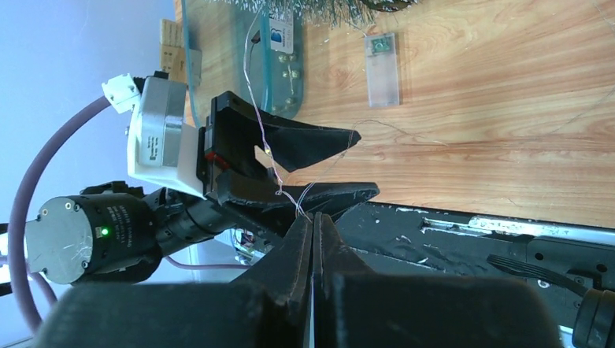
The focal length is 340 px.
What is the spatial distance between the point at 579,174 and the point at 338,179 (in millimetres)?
268

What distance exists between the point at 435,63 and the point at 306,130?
0.158 meters

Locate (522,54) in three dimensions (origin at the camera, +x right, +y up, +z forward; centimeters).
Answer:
(18.0, 10.0, 27.7)

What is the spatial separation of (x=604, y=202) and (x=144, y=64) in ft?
2.982

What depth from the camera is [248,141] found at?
27.9cm

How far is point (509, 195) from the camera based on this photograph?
0.298 meters

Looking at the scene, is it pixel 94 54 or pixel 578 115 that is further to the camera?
pixel 94 54

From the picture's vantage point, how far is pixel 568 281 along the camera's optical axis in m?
0.264

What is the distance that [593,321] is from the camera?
15.8 centimetres

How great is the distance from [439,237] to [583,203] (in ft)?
0.428

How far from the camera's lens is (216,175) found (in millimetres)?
235

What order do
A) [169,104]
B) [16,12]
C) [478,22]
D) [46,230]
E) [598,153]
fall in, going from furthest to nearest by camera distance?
[16,12]
[478,22]
[598,153]
[46,230]
[169,104]

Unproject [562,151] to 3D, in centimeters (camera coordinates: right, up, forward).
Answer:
(20.4, 1.8, 26.4)

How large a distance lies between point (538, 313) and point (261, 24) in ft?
1.442

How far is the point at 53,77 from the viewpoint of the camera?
2.393 ft

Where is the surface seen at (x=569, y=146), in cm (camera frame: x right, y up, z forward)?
(20.7, 2.2, 26.0)

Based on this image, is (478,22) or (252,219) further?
(478,22)

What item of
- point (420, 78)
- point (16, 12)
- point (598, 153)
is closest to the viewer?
point (598, 153)

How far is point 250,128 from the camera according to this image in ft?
0.901

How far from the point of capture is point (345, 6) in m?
0.305

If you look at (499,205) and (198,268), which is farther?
(198,268)

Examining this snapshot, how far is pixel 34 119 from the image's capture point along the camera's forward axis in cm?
71.2

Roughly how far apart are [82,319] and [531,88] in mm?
331
